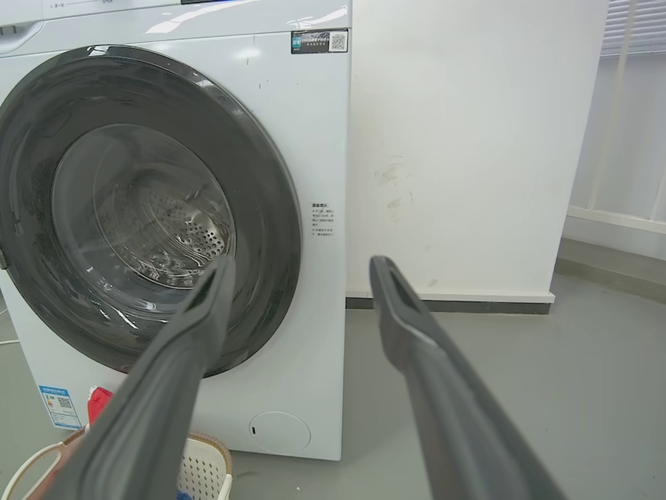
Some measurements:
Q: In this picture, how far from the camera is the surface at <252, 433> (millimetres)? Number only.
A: 630
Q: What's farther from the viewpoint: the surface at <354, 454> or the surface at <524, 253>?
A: surface at <524, 253>
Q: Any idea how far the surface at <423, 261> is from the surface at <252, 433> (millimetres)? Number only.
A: 730
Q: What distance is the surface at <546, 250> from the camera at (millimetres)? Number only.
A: 1101
